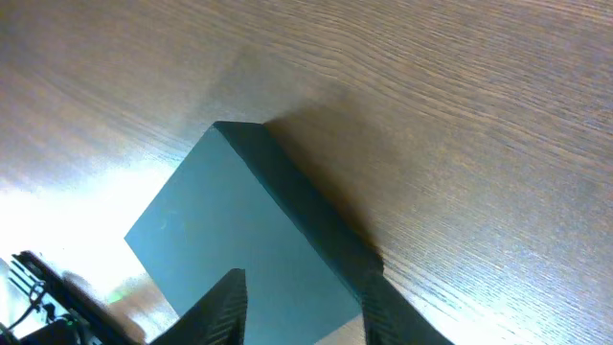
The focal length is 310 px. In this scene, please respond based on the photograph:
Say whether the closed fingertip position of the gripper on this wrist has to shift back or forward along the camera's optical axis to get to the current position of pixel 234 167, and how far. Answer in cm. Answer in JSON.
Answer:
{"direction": "forward", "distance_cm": 17.5}

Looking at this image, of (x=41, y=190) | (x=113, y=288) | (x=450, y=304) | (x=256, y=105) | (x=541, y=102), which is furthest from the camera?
(x=41, y=190)

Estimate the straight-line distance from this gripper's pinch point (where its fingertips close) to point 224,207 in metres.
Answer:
0.198

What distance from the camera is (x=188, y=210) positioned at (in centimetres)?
29.7

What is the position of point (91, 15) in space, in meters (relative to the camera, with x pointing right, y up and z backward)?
(-0.298, 0.219, -0.433)

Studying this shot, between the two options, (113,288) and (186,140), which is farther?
(113,288)

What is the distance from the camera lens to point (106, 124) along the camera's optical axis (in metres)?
0.447

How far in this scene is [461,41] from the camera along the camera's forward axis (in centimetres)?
26.5

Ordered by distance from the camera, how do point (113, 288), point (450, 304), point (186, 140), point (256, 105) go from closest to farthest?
point (450, 304) < point (256, 105) < point (186, 140) < point (113, 288)

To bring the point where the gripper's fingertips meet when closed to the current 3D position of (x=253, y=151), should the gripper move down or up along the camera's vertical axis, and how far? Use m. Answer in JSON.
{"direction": "up", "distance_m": 0.053}

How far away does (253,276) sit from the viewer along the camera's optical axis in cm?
27.6

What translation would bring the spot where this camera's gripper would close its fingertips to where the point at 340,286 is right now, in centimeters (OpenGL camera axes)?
(2.9, -5.6, -15.1)

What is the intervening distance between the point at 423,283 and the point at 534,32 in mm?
237

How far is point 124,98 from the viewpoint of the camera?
1.402 ft

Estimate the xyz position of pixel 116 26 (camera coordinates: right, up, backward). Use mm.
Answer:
(-254, 197, -417)

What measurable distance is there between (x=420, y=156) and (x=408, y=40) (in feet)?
0.348

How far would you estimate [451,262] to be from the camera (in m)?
0.290

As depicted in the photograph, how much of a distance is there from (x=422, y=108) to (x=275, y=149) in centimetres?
14.9

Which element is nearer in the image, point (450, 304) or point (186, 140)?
point (450, 304)

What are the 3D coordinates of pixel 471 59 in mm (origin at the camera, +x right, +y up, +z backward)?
(144, 95, -264)

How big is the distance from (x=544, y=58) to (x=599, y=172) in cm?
9.9

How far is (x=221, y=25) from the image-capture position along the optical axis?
1.162 feet

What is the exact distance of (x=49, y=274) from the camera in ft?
1.820

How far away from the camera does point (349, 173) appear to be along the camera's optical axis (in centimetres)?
31.7

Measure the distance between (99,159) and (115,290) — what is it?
208mm

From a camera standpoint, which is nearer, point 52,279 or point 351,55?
point 351,55

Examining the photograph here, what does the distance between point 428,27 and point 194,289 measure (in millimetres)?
329
